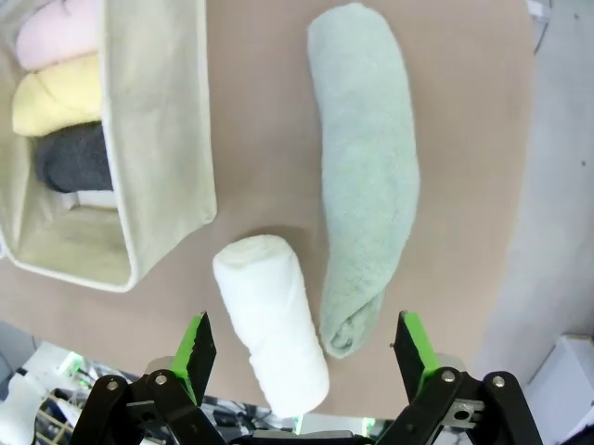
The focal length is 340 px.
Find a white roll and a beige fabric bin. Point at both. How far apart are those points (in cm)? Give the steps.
White roll: pixel (258, 275), depth ≈ 30.9 cm
Beige fabric bin: pixel (65, 240), depth ≈ 31.6 cm
Offset across the image ≈ 22.6 cm
Depth offset = 31.6 − 30.9 = 0.7 cm
Total distance = √(offset across the image² + depth offset²) = √(22.6² + 0.7²) = 22.6 cm
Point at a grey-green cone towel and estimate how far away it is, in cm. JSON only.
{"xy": [369, 166], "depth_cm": 17.6}
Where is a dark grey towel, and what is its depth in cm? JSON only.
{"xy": [71, 158], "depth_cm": 29.5}
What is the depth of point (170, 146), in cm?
26.3
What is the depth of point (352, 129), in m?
0.19
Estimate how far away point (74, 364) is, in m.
0.78
